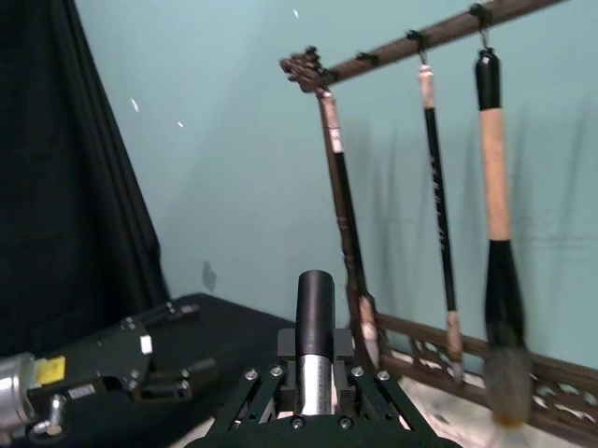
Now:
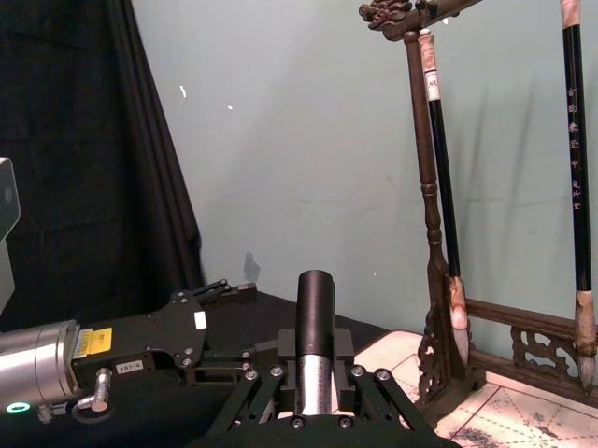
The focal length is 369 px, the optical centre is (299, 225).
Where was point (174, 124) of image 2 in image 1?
[128, 136]
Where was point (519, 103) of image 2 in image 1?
[423, 141]
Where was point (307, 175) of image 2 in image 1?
[254, 193]
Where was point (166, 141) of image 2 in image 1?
[121, 153]
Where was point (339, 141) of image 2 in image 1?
[279, 163]
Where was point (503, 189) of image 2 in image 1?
[414, 212]
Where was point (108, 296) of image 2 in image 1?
[69, 307]
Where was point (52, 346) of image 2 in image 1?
[8, 379]
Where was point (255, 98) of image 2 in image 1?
[203, 118]
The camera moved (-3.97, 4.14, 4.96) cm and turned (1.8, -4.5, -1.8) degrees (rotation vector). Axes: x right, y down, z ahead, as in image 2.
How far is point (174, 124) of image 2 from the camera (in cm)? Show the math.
Same point in image 1: (128, 136)
Lens distortion: small
Without the rotation = (128, 136) rotated by (-1.8, 4.5, 1.8) degrees = (166, 146)
Parallax in y = 146 - 124 = 22 px
Pixels from centre = 146 - 225 = -79 px
Depth = (focal length * move down - pixels from centre * move ahead) / parallax = (369 * 4.14 - (-79) * 4.96) / 22 = (1527.66 - (-391.84)) / 22 = 1919.5 / 22 = 87.2 cm
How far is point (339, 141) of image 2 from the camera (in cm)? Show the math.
Same point in image 1: (279, 163)
Lens distortion: small
Without the rotation = (279, 163) rotated by (-1.8, 4.5, 1.8) degrees = (310, 175)
Parallax in y = 175 - 141 = 34 px
Pixels from centre = 175 - 225 = -50 px
Depth = (focal length * move down - pixels from centre * move ahead) / parallax = (369 * 4.14 - (-50) * 4.96) / 34 = (1527.66 - (-248)) / 34 = 1775.66 / 34 = 52.2 cm
